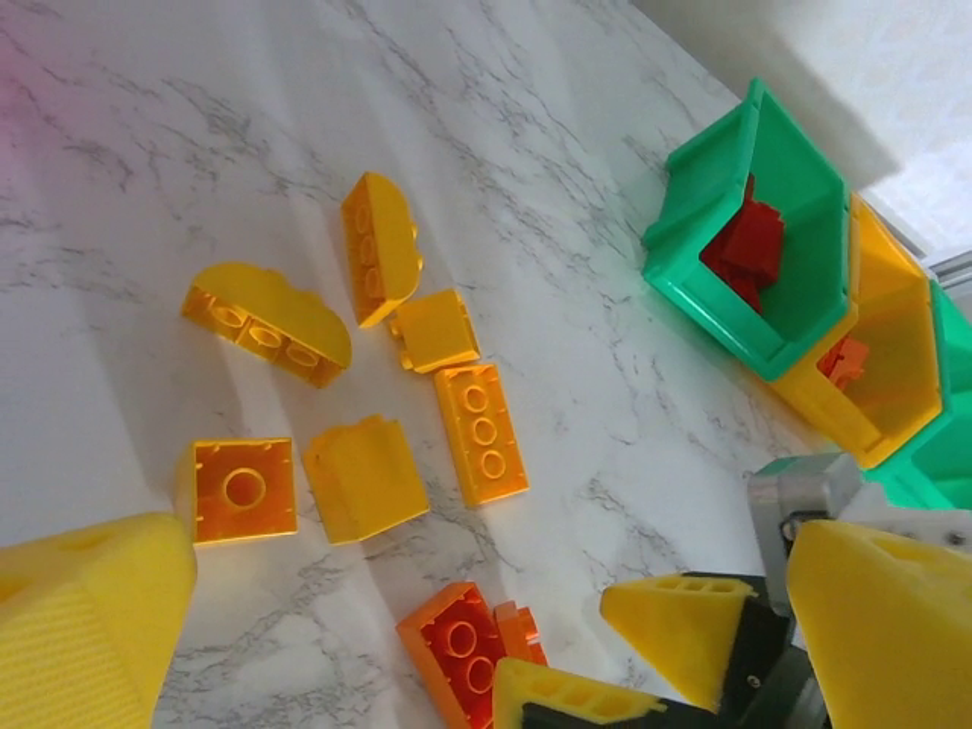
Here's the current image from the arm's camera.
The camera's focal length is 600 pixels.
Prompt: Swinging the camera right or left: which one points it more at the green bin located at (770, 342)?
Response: right

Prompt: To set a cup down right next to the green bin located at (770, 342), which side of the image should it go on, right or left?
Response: right

